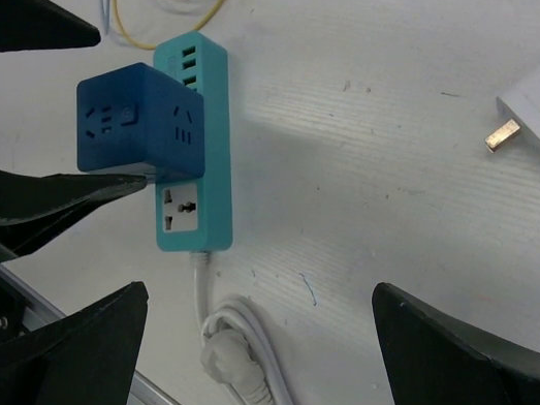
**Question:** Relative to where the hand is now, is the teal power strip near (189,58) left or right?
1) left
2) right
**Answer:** 1

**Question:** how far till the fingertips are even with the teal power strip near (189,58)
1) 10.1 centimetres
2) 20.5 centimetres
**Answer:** 2

